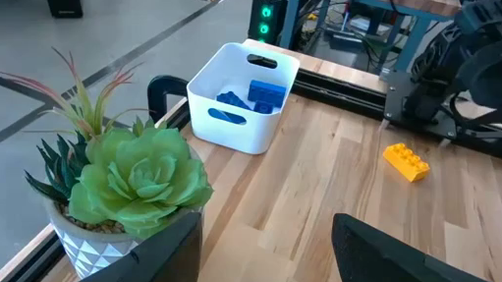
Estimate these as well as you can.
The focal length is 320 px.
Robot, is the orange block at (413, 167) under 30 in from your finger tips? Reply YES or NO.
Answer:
YES.
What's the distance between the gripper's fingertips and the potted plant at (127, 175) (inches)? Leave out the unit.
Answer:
6.0
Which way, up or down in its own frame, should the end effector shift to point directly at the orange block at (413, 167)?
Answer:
down
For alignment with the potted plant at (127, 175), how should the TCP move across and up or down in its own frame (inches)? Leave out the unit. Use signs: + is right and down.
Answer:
(-3.7, 0.9)
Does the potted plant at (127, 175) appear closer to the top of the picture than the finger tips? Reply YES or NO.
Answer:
YES.
